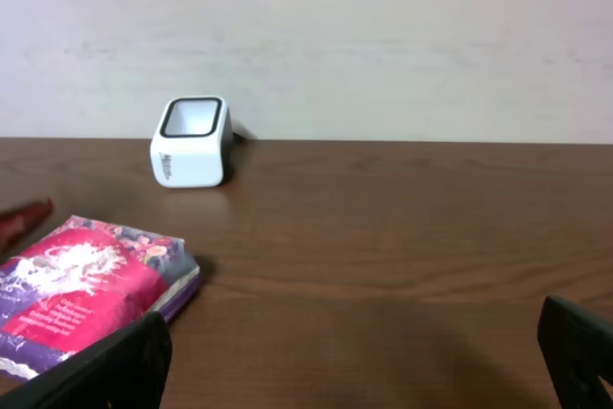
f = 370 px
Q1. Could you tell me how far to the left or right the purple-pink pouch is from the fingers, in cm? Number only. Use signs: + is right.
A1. -17.1

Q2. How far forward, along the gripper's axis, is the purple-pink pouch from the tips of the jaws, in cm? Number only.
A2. 14.4

